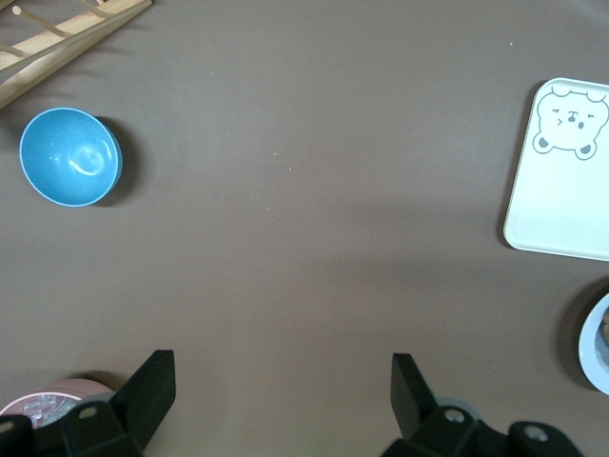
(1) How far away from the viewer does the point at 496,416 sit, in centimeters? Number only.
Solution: 65.8
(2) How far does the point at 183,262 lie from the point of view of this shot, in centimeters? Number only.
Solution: 59.1
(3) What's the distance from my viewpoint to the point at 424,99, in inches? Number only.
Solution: 22.1
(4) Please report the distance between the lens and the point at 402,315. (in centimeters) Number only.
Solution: 61.9
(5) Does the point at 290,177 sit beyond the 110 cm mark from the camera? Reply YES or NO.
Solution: NO.
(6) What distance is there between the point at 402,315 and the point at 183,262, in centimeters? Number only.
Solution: 37.1
